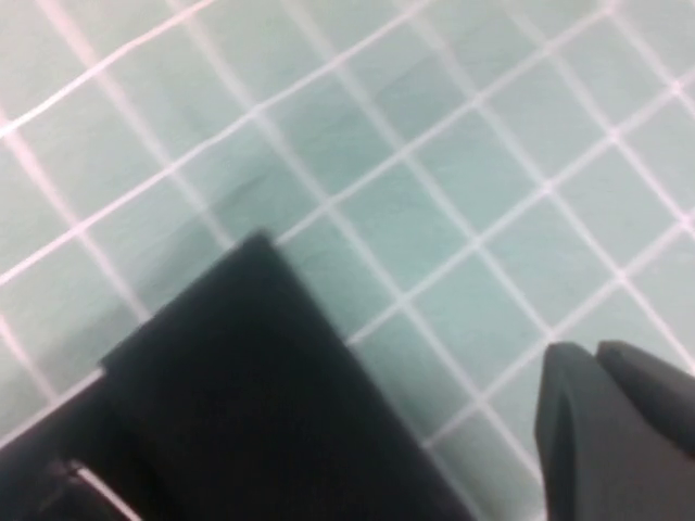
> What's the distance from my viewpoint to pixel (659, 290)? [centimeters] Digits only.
29.3
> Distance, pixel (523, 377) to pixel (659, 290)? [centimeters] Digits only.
7.6
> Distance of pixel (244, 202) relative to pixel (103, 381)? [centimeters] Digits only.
9.5
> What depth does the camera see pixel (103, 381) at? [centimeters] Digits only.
22.0
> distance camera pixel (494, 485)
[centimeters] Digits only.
26.3
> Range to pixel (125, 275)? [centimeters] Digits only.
26.3
